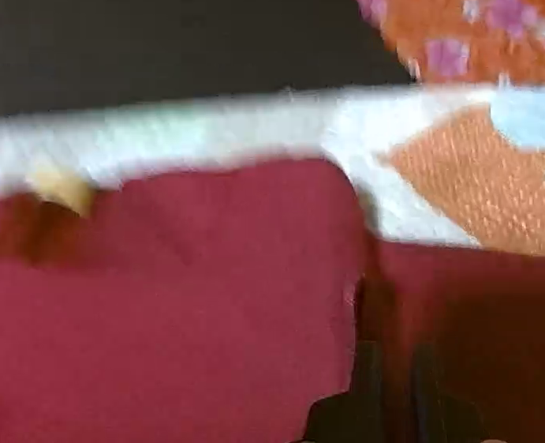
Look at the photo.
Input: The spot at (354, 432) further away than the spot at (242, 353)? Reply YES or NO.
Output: NO
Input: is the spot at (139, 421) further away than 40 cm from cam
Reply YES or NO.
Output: NO
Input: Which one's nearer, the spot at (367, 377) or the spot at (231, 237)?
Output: the spot at (367, 377)
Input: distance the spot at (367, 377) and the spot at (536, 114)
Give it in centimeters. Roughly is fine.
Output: 22 cm
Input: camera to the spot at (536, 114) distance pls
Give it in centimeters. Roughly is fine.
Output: 26 cm
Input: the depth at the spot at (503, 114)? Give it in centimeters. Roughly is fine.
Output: 26 cm
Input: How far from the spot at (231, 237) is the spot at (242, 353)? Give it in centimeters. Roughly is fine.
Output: 5 cm
